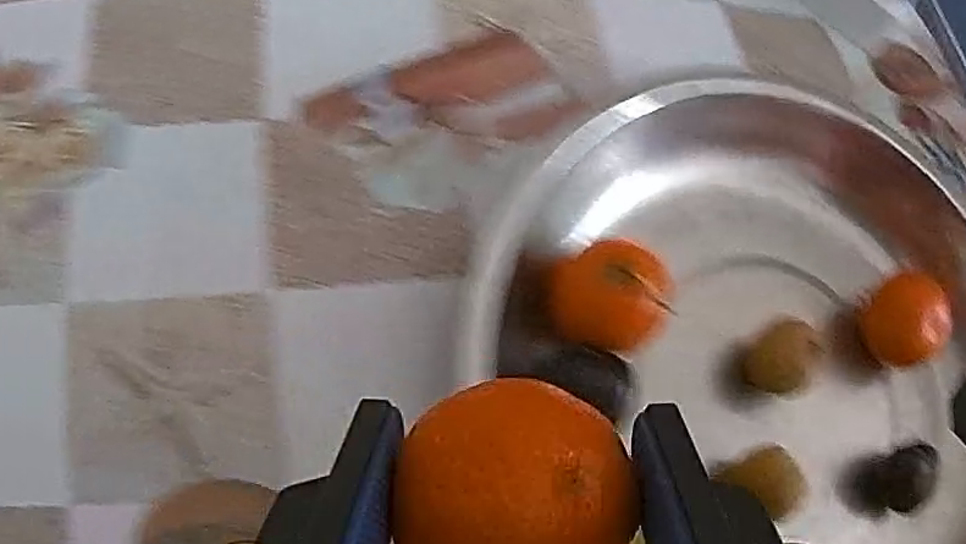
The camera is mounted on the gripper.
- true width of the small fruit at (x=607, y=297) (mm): 37
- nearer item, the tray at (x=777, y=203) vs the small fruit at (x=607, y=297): small fruit
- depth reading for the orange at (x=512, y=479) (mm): 98
